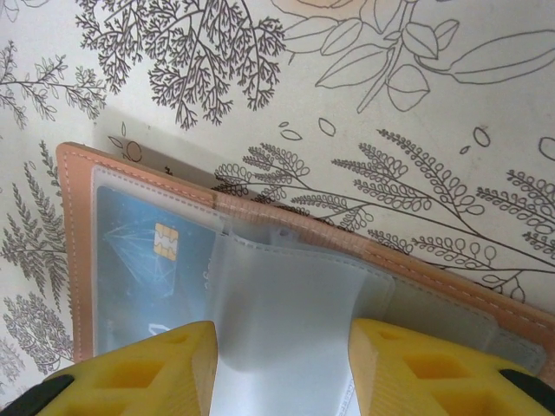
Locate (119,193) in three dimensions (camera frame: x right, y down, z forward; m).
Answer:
(-0.050, -0.004, 0.105)

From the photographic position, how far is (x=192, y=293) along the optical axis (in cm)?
10.7

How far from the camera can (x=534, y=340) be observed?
0.076m

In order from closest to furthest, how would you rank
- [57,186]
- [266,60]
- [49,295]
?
[266,60], [57,186], [49,295]

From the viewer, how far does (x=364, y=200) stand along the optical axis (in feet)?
0.284

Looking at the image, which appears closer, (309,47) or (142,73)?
(309,47)

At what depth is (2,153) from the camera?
0.161 metres

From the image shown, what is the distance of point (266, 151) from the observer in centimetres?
9.6

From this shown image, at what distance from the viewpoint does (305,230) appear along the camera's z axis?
92 millimetres

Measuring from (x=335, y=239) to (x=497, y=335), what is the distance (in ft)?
0.142

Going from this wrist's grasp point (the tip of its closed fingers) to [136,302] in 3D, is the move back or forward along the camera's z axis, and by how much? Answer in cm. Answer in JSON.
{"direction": "forward", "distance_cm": 2.6}

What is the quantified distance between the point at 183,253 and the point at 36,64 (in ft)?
0.332

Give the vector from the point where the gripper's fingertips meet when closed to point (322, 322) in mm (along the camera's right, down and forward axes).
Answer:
(11, -3, 1)

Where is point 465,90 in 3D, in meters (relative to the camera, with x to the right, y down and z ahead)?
(0.039, -0.025, 0.071)

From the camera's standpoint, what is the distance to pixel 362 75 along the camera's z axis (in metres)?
0.079

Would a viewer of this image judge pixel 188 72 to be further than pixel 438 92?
Yes

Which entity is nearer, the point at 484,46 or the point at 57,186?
the point at 484,46

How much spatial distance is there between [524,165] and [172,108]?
0.096 meters

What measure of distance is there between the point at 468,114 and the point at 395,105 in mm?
15

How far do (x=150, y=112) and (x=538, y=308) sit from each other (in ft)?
0.395

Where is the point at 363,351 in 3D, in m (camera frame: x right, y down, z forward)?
(0.020, 0.034, 0.080)

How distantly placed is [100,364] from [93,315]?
76mm

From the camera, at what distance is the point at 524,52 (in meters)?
0.065

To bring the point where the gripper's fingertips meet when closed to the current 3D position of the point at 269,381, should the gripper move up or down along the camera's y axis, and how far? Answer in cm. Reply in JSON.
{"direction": "down", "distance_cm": 1.9}

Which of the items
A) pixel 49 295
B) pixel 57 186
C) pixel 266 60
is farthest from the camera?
pixel 49 295

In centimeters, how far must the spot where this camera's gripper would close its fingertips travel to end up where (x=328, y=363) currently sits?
1.7

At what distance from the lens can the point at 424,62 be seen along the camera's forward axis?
0.073m
